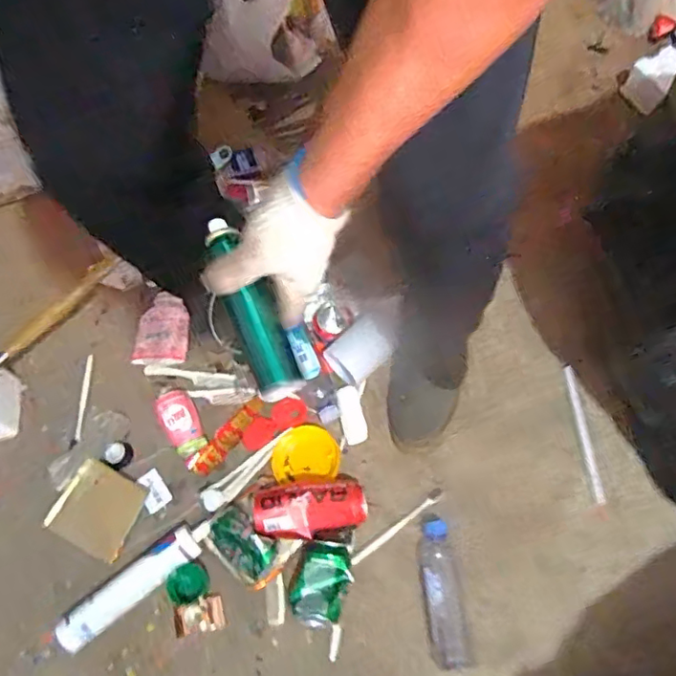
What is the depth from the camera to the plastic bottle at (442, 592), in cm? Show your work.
Edges: (426, 514), (456, 671)
Actual span across the view ≈ 21.9 cm
Apparent span = √((456 - 426)² + (671 - 514)²) = 160 px
Focal length ≈ 580 px
Depth = focal length × actual span / apparent span = 580 × 21.9 / 160 = 79.4 cm
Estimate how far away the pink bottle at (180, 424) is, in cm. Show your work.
Edges: (163, 392), (196, 453)
Actual span across the view ≈ 11.0 cm
Apparent span = √((196 - 163)² + (453 - 392)²) = 69 px
Depth = focal length × actual span / apparent span = 580 × 11.0 / 69 = 92.5 cm
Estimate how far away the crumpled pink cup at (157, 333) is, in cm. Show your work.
Edges: (160, 292), (160, 362)
Actual span across the view ≈ 12.3 cm
Apparent span = 362 - 292 = 70 px
Depth = focal length × actual span / apparent span = 580 × 12.3 / 70 = 101.9 cm
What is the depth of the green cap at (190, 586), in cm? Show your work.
Edges: (187, 562), (187, 605)
Actual span across the view ≈ 6.2 cm
Apparent span = 605 - 562 = 43 px
Depth = focal length × actual span / apparent span = 580 × 6.2 / 43 = 83.6 cm
